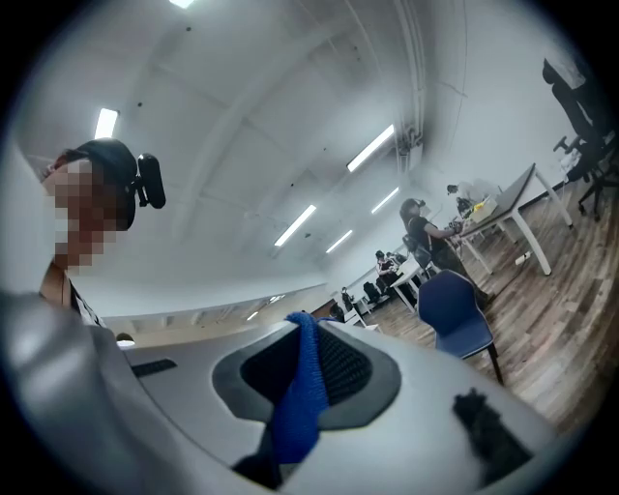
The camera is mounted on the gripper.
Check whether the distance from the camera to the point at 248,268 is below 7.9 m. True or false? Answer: True.
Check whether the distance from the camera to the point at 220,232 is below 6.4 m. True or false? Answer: True.
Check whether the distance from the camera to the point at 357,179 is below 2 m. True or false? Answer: False.
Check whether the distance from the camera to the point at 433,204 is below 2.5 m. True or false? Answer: False.
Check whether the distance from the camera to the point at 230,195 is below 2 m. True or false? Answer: False.
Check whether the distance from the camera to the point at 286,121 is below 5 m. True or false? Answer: True.
